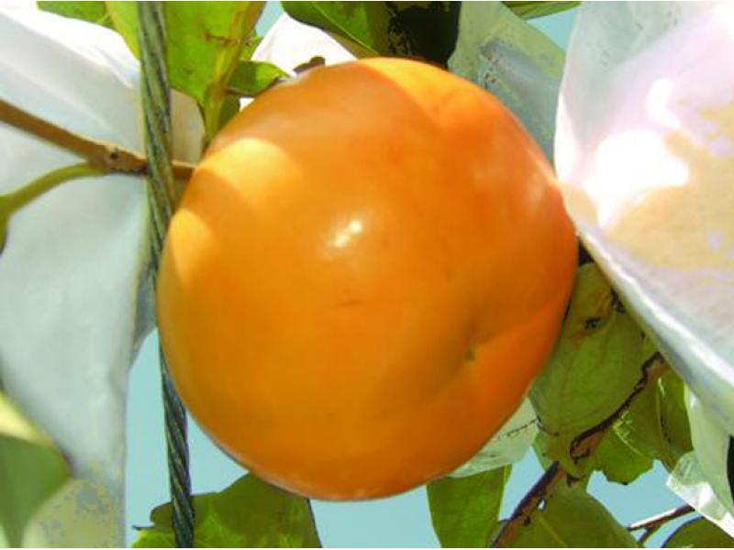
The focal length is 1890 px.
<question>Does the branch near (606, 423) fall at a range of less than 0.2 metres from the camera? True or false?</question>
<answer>false</answer>
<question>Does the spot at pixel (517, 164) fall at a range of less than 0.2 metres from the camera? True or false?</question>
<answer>false</answer>
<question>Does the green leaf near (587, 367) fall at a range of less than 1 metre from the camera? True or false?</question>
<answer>true</answer>
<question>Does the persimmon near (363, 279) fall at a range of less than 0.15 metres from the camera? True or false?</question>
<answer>false</answer>
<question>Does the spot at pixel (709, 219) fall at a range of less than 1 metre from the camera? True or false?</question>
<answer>true</answer>
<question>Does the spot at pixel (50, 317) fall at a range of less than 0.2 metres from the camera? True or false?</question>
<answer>false</answer>
